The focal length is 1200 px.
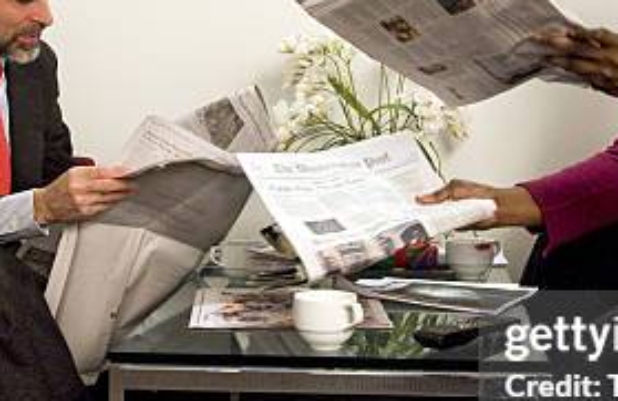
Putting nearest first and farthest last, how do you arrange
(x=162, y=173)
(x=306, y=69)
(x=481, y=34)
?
(x=481, y=34) → (x=162, y=173) → (x=306, y=69)

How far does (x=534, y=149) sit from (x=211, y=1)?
31.4 inches

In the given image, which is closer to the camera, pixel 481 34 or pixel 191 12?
pixel 481 34

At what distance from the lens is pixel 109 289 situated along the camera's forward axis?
6.25ft

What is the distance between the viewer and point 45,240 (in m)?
2.14

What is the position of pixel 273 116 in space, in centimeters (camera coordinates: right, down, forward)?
(-7, -18, 253)

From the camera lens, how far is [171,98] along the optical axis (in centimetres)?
274

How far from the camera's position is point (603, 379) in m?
1.69

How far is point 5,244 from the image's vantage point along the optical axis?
2.10 meters

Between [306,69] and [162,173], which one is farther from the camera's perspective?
[306,69]

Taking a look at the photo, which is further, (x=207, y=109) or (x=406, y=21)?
(x=207, y=109)

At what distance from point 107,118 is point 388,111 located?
65cm

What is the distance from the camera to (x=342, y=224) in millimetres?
1553

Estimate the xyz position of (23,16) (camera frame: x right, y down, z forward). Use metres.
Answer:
(-0.54, -0.35, 2.29)

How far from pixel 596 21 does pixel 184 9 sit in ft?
3.02

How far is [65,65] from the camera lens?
9.01 feet

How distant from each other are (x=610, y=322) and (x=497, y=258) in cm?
55

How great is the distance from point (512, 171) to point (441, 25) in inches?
46.5

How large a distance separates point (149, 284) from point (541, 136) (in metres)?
1.14

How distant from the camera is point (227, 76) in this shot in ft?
8.93

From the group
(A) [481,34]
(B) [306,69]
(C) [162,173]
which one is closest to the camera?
(A) [481,34]

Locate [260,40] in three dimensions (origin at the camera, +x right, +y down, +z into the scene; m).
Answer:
(-0.11, -0.36, 2.70)

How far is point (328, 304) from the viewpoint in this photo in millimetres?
1513
